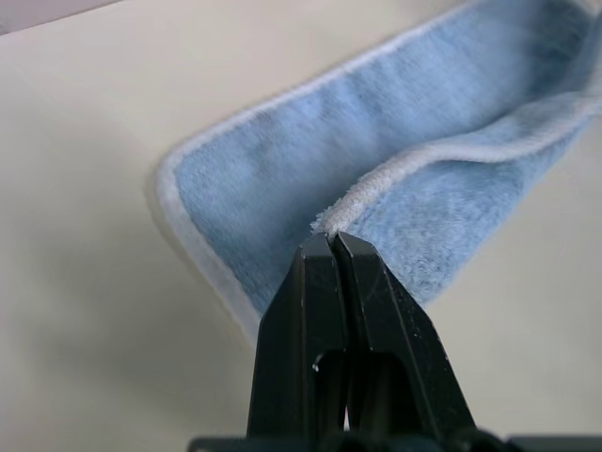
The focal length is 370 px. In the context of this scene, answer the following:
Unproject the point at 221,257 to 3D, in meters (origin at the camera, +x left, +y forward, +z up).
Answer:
(0.034, 0.160, -0.013)

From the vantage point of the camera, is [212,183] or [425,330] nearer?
[425,330]

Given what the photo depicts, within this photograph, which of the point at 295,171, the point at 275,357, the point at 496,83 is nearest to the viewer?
the point at 275,357

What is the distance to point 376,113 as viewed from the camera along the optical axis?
0.704ft

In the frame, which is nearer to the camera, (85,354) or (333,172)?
(85,354)

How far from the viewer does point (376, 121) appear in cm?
21.1

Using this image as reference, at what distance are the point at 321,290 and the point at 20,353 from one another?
0.13 metres

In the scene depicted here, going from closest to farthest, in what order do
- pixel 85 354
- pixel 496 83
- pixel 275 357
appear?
pixel 275 357 < pixel 85 354 < pixel 496 83

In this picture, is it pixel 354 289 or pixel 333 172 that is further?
pixel 333 172

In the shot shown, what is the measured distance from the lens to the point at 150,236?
0.16 meters

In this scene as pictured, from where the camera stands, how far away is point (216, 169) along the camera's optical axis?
0.18 m

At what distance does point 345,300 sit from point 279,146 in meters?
0.13

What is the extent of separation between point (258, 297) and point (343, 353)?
0.10 meters

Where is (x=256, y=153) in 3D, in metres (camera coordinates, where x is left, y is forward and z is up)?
(0.022, 0.185, 0.037)

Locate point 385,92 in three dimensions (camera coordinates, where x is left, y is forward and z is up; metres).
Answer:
(-0.052, 0.224, 0.082)

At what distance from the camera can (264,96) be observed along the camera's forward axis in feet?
0.66

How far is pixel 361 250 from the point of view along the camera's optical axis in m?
0.08

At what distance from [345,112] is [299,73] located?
36 mm

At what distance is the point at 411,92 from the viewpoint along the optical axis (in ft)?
0.76

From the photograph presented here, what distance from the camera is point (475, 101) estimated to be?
24.2 cm

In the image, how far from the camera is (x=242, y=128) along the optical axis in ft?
0.62

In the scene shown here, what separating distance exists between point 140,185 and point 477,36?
263mm
